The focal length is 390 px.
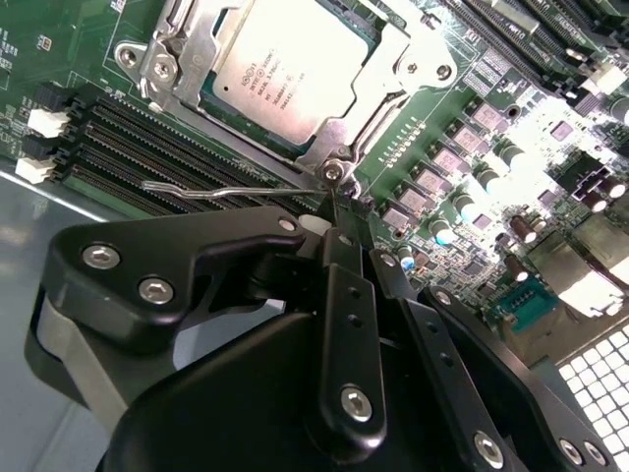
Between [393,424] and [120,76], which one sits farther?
[120,76]

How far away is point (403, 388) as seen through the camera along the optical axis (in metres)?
0.081

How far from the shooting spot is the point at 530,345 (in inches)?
7.32

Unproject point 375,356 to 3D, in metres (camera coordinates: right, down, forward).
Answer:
(0.012, 0.024, 0.077)

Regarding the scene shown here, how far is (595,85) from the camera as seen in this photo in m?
0.123

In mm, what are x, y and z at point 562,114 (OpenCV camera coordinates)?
(95, -45, 146)

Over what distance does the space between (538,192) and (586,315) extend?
0.184ft

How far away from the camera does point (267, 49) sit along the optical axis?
0.411 ft

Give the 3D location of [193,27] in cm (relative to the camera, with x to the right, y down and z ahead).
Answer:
(-3.8, -6.5, 12.2)

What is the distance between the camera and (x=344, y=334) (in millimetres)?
79

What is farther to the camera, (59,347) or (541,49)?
(541,49)

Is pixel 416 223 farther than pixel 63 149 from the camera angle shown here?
Yes

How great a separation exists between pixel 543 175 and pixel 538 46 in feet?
0.175

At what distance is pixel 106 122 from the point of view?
0.142m

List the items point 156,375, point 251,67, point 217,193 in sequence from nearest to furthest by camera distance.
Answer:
point 156,375 < point 251,67 < point 217,193

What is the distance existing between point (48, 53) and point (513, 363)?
0.573 ft

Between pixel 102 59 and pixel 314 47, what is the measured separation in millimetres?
74

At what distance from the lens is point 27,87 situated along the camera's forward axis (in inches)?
5.43

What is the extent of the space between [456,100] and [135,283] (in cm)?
12.6

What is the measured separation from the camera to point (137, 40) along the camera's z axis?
0.427ft

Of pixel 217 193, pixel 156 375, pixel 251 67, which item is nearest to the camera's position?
pixel 156 375

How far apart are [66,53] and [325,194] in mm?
105

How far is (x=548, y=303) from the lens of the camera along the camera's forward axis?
0.610 ft
